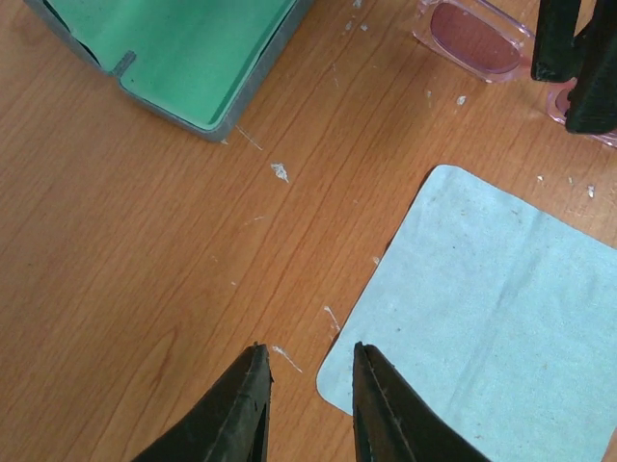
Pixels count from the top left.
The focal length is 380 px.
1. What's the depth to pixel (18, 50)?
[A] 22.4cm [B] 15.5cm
A
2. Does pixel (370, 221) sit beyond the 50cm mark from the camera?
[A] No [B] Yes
A
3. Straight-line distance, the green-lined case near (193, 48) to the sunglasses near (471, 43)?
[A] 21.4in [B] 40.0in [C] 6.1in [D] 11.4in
C
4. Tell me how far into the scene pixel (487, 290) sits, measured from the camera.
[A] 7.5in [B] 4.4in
A
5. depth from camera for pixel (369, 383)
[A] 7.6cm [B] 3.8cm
A
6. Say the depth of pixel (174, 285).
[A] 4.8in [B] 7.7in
B
